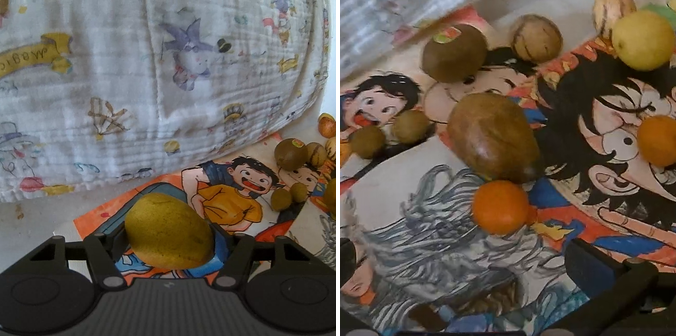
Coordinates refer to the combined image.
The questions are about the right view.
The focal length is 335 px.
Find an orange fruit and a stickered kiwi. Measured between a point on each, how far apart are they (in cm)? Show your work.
Orange fruit: at (501, 206), depth ≈ 19.2 cm
Stickered kiwi: at (454, 51), depth ≈ 28.0 cm
Offset across the image ≈ 12.6 cm
Depth offset = 28.0 - 19.2 = 8.8 cm
Straight-line distance = √(offset across the image² + depth offset²) = √(12.6² + 8.8²) = 15.4 cm
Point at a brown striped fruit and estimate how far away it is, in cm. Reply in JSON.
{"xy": [537, 37], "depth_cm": 28.2}
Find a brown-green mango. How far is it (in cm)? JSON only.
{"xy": [494, 137], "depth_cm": 20.0}
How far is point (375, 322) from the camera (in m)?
0.179
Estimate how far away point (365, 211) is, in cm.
23.2
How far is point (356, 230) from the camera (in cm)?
22.5
